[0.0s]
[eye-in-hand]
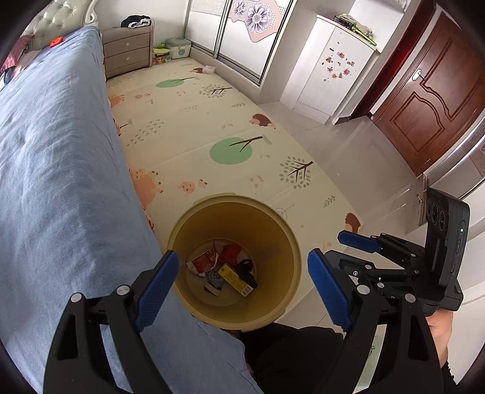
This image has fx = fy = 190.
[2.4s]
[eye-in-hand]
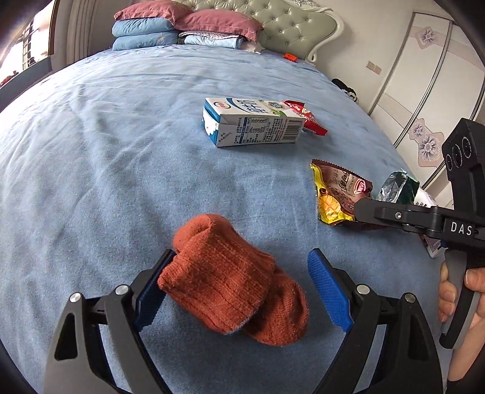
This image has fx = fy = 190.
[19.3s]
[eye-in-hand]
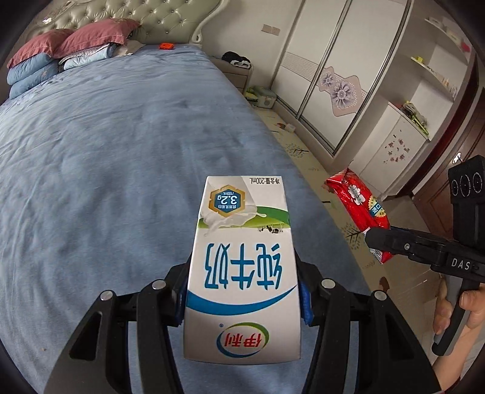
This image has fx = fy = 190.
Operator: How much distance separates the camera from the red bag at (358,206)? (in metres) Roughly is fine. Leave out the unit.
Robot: 0.13
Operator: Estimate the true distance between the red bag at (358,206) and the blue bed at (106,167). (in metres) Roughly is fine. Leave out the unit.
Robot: 0.28
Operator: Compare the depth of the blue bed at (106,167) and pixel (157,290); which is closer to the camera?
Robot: pixel (157,290)
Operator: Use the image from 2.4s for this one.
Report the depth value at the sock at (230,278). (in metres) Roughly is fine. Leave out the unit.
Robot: 0.07
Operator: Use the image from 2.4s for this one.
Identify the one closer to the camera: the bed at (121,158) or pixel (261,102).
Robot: bed at (121,158)
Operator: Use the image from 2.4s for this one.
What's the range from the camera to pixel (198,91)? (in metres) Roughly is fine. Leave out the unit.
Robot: 0.28
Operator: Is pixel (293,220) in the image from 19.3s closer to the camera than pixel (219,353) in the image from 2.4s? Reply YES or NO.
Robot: NO.
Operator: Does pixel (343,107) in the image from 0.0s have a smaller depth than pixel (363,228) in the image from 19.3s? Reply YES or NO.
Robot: NO.
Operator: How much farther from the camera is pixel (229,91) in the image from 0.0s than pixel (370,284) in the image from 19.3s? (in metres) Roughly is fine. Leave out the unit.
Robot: 0.31
